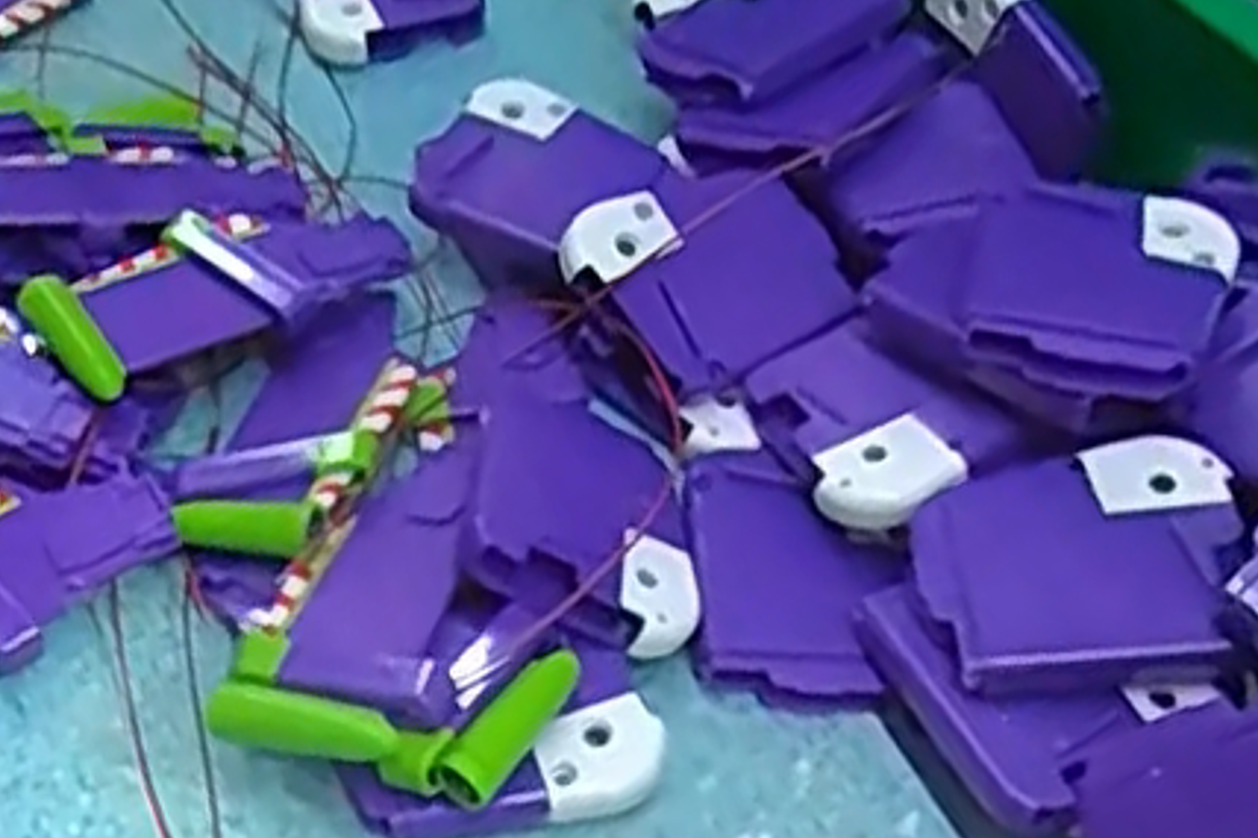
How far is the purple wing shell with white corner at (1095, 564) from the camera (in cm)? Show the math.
Edge pixels: (909, 537), (1243, 537)
Real span ≈ 6.6 cm
Span in pixels = 1243 - 909 = 334 px
Focal length ≈ 1670 px
Depth = focal length · real span / span in pixels = 1670 · 6.6 / 334 = 33.0 cm
